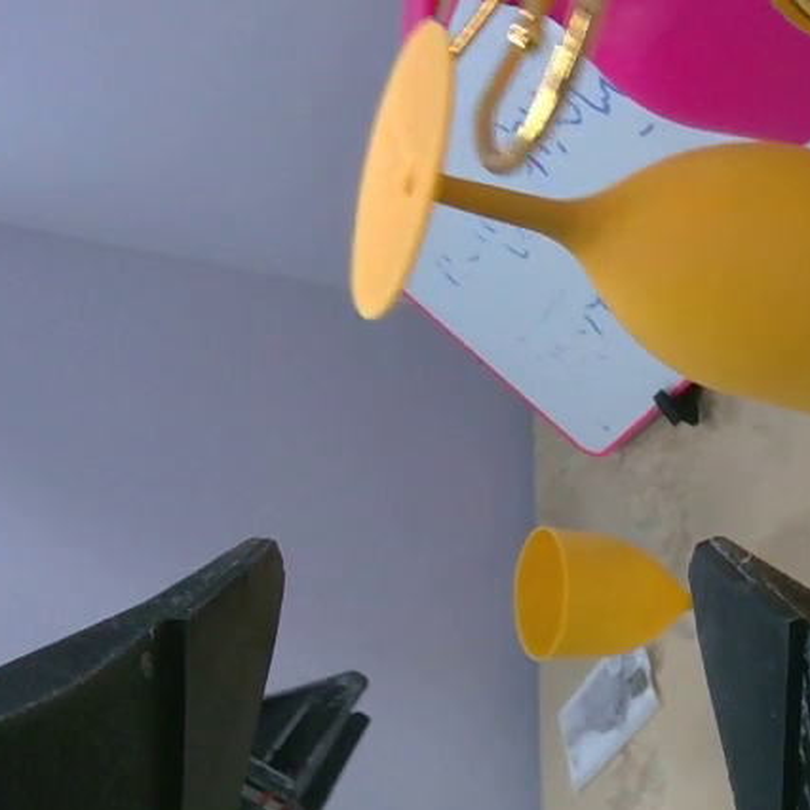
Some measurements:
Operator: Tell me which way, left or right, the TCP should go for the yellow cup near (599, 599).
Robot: Should be right.
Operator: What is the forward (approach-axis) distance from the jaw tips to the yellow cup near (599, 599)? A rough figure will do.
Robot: Looks like 7 inches.
